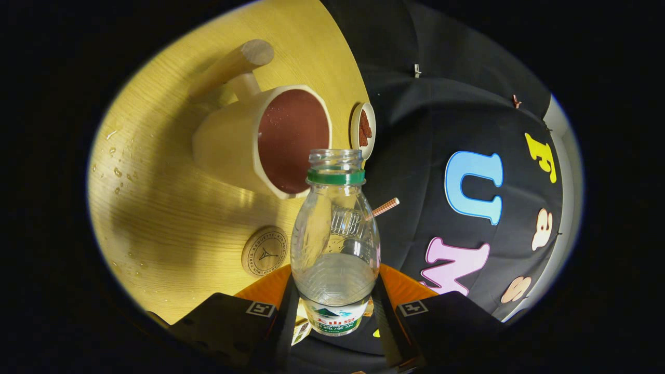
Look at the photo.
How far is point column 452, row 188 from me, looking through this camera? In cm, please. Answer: Approx. 54.0 cm.
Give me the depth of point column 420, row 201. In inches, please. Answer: Approx. 22.7 in.
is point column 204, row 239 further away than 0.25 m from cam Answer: Nope.
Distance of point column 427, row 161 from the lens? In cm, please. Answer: Approx. 59.9 cm.
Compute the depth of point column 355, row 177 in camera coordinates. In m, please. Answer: Approx. 0.089 m.
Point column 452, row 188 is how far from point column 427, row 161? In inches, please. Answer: Approx. 6.2 in.
